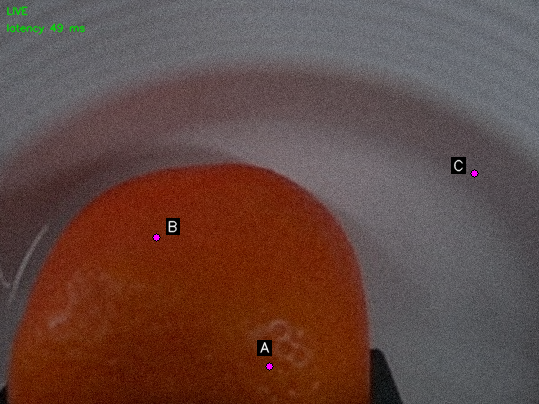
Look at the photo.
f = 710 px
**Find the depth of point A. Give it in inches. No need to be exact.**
About 4 inches.

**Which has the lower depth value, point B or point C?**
Point B.

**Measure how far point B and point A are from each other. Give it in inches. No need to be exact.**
About 1 inch.

